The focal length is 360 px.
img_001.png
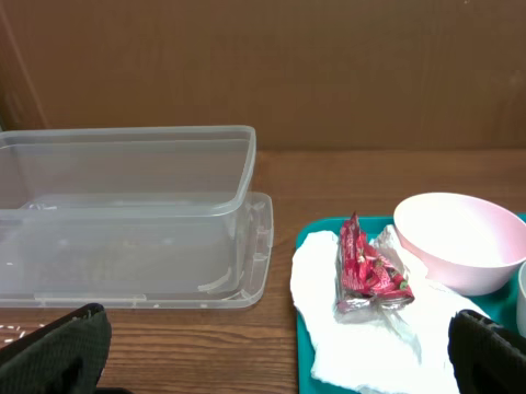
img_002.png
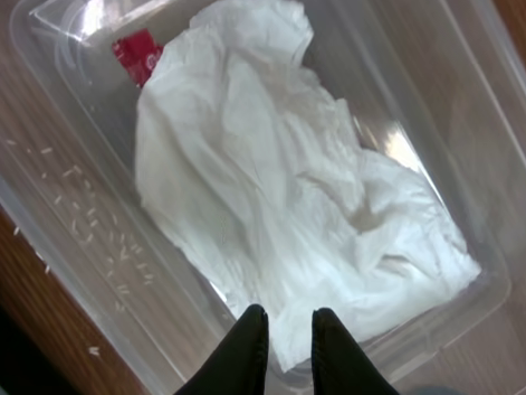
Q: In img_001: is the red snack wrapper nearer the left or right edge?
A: right
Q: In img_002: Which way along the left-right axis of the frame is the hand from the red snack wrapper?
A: right
